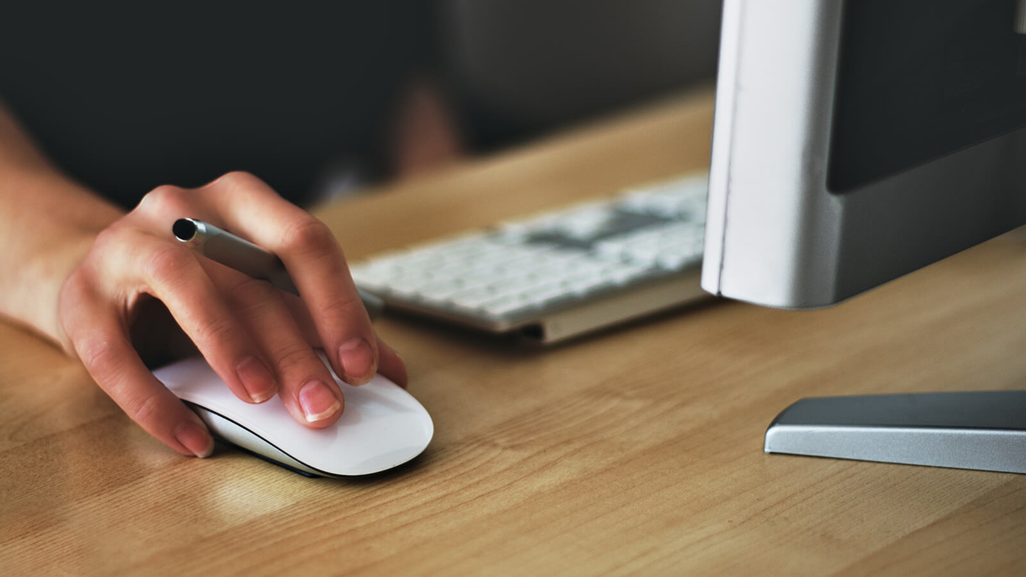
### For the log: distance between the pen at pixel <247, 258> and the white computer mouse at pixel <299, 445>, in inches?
approximately 2.9 inches

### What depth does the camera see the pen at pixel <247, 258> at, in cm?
approximately 51.1 centimeters

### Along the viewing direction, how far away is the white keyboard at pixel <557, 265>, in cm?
approximately 64.7 centimeters

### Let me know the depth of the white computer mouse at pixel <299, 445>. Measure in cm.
approximately 48.1 centimeters

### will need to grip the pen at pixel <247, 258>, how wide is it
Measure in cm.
approximately 1.0 centimeters

